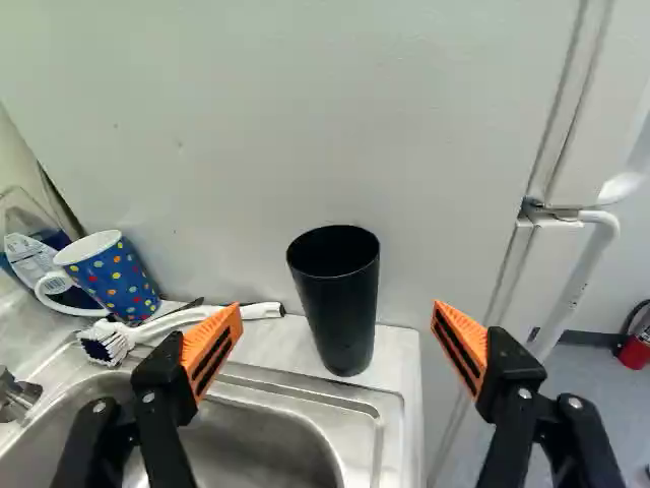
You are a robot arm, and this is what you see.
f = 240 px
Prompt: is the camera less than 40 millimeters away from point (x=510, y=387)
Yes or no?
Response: No.

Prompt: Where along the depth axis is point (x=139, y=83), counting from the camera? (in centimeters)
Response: 24.4 centimeters.

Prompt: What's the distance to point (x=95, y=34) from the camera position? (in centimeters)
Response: 22.5 centimeters.

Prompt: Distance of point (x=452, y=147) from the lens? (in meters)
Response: 0.207 meters.

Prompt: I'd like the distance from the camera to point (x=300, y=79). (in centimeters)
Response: 20.7 centimeters.

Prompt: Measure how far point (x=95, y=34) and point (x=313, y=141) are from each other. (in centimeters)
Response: 24.1 centimeters.

